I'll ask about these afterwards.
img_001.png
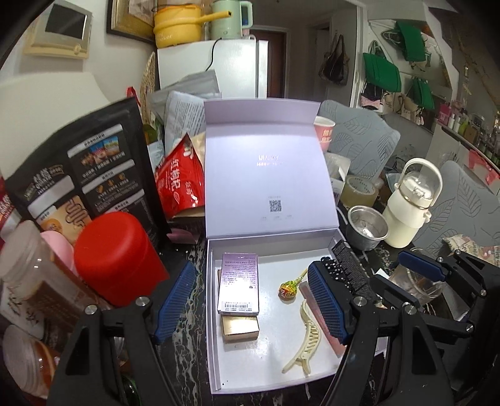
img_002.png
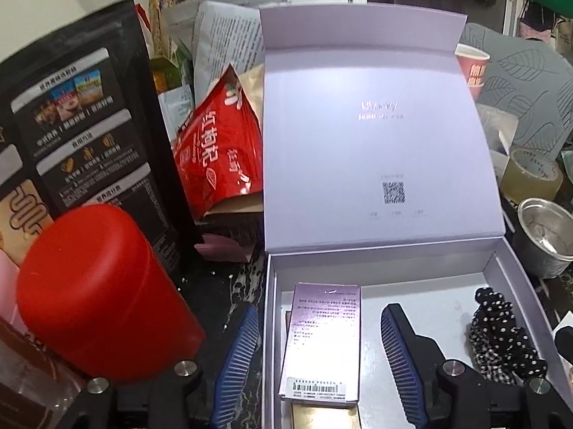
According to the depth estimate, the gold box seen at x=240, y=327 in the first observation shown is 20.1 cm from the camera.
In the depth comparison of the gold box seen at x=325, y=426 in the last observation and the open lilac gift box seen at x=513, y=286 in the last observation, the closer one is the gold box.
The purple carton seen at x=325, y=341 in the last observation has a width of 5.0 cm.
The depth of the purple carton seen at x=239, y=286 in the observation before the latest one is 22.9 cm.
